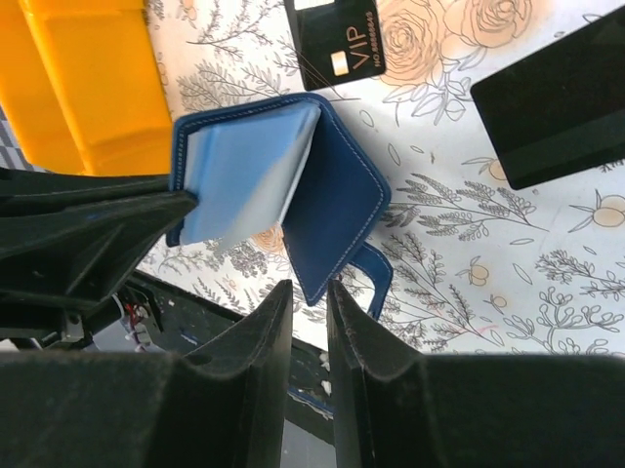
Relative to the yellow bin @ x=83, y=102, the card holder @ x=342, y=197 is on the right in the image.
Measured along the camera's axes, the move that sends the VIP credit card @ x=337, y=34 to where the yellow bin @ x=83, y=102 is comes to 6.4 inches to the left, 0.7 inches down and 1.9 inches forward.
The vertical direction in the picture that takes the yellow bin @ x=83, y=102 to the card holder @ x=342, y=197 is down.
